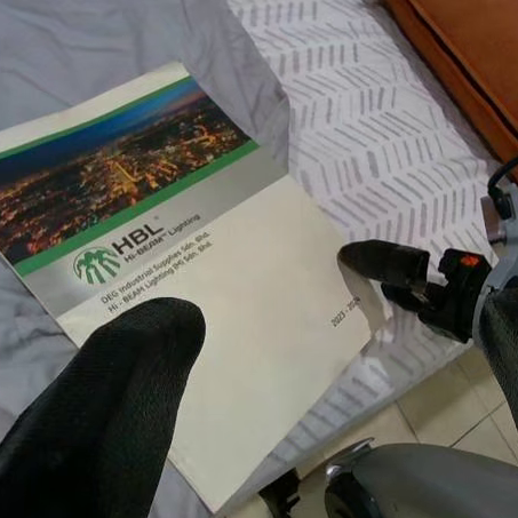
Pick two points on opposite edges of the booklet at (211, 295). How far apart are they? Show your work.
Actual span ≈ 26.9 cm
Opposite edges: (57, 113), (307, 408)
Span in pixels = √((307 - 57)² + (408 - 113)²) = 387 px
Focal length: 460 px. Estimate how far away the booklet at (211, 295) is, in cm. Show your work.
Depth = focal length · actual span / span in pixels = 460 · 26.9 / 387 = 32.0 cm
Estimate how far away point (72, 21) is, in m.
0.36
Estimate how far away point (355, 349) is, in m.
0.34
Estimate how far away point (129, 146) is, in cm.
32.8
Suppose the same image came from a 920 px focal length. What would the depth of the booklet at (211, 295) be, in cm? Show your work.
Depth = focal length · actual span / span in pixels = 920 · 26.9 / 387 = 63.9 cm
